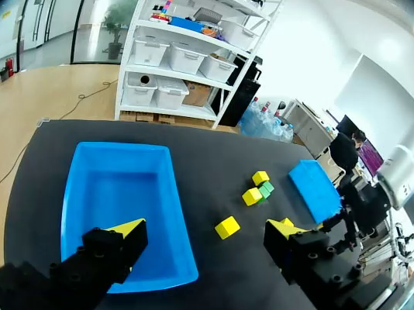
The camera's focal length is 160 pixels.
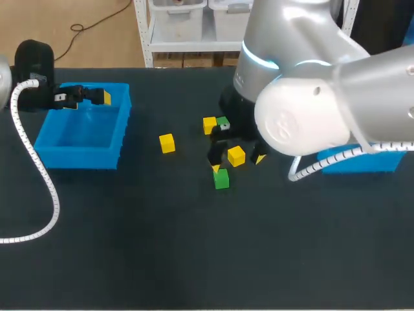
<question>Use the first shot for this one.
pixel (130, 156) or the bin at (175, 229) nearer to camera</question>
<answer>I'd say the bin at (175, 229).</answer>
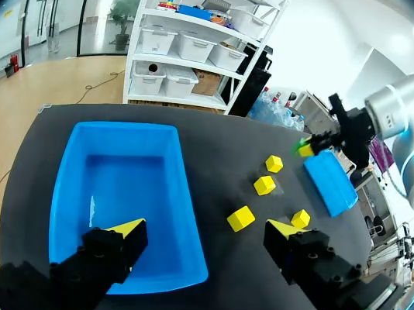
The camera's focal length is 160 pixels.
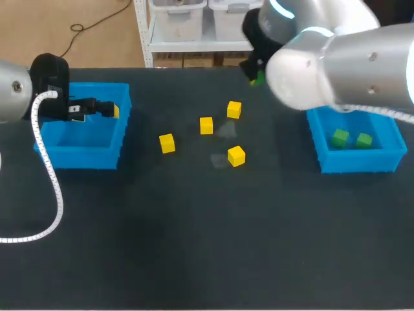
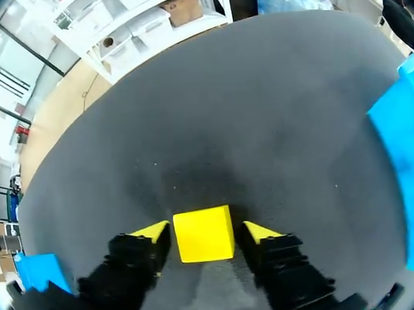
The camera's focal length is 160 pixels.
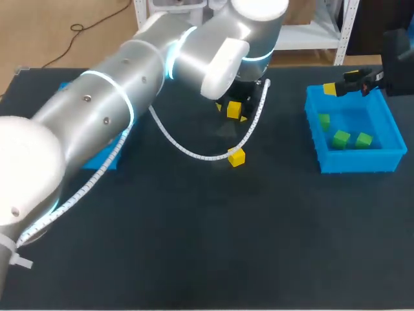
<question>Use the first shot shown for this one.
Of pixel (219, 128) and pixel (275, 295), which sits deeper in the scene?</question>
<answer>I'd go with pixel (219, 128).</answer>
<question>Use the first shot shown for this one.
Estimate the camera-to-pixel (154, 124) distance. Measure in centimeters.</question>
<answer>Its depth is about 43.0cm.</answer>
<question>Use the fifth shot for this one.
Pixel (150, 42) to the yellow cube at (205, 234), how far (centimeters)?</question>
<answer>About 131.7cm, straight-line.</answer>
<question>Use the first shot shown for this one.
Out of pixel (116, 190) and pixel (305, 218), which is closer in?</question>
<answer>Pixel (116, 190) is closest.</answer>
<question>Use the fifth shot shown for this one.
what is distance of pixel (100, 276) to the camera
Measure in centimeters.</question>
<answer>It's roughly 4.4cm from the lens.</answer>
